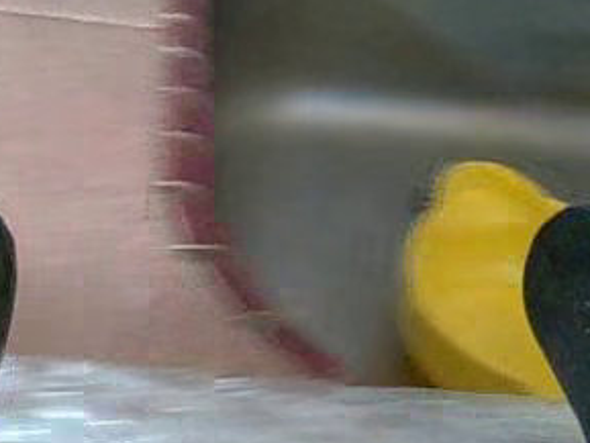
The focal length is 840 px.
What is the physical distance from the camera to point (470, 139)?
1.586 ft

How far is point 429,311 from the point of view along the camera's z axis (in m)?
0.332

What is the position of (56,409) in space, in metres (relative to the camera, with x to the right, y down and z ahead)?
(-0.036, 0.029, 0.123)

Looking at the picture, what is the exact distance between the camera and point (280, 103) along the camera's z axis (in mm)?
446

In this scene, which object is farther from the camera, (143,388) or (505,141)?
(505,141)

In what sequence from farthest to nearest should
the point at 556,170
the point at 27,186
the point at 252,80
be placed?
1. the point at 556,170
2. the point at 252,80
3. the point at 27,186

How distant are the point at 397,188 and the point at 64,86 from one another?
260 millimetres

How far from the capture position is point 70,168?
18.9 centimetres

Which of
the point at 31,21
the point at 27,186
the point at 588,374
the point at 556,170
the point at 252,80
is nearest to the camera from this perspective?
the point at 588,374

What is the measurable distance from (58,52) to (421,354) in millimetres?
196

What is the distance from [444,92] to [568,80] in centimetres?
7.2

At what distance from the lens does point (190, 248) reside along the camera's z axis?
0.589ft

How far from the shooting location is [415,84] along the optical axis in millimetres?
470

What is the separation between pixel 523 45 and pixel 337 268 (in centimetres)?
17.2

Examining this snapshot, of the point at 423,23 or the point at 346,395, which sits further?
the point at 423,23

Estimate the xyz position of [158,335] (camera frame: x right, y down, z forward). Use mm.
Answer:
(-27, 22, 160)

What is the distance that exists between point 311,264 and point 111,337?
0.241 metres

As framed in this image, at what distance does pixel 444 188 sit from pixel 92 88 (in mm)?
202

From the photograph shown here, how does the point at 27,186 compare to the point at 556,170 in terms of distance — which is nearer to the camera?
the point at 27,186

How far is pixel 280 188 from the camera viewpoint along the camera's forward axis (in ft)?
1.393

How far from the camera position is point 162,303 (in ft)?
0.545

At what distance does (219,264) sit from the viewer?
0.584 ft

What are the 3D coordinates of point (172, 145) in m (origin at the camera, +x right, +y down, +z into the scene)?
(-0.031, -0.019, 0.204)
